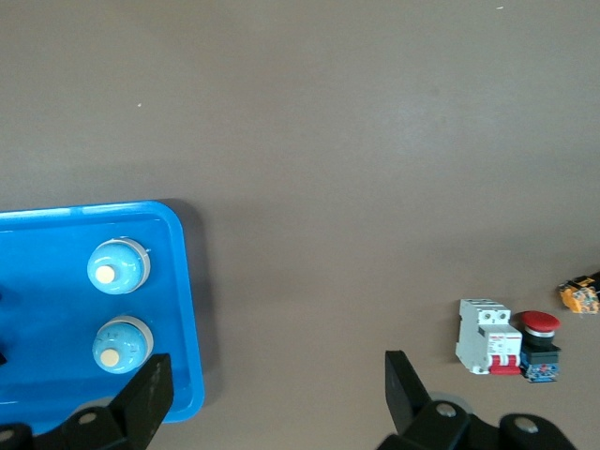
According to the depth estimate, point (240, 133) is 15.9 inches from the camera.
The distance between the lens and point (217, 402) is 17.9 inches.
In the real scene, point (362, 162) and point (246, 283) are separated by 7.7 inches, point to point.
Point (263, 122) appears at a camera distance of 15.9 inches.
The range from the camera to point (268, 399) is 17.9 inches.
